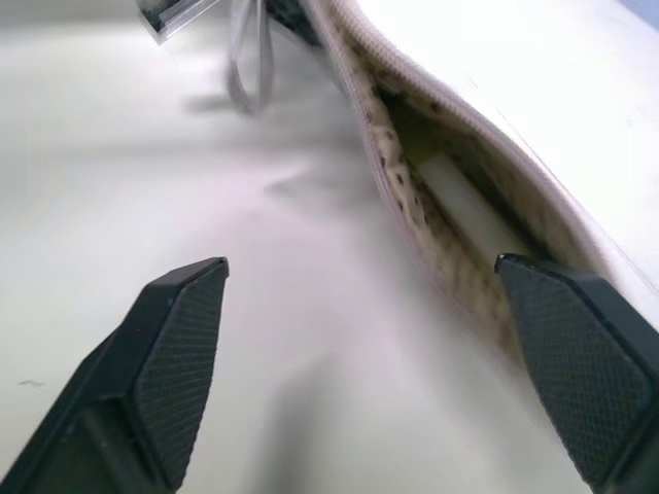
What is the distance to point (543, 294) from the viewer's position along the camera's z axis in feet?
0.267

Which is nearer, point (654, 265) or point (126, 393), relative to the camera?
point (126, 393)

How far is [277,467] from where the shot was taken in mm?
128

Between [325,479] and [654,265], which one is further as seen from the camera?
[654,265]

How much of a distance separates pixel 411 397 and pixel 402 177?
8.2cm

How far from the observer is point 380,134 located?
0.143 metres

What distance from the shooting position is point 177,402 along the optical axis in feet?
0.228

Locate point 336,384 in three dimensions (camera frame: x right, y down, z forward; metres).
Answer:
(0.004, 0.051, 0.151)

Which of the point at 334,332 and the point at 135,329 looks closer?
the point at 135,329

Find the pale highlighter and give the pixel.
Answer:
(470, 211)

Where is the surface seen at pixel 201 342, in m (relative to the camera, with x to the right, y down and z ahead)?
(-0.025, 0.019, 0.082)

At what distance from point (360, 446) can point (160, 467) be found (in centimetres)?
9.2

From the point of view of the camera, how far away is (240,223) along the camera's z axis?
185 millimetres

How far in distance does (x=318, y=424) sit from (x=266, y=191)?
111 mm

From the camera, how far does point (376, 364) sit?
0.519 feet

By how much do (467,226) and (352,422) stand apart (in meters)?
0.083

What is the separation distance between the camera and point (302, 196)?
0.204m

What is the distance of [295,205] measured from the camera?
0.200 metres
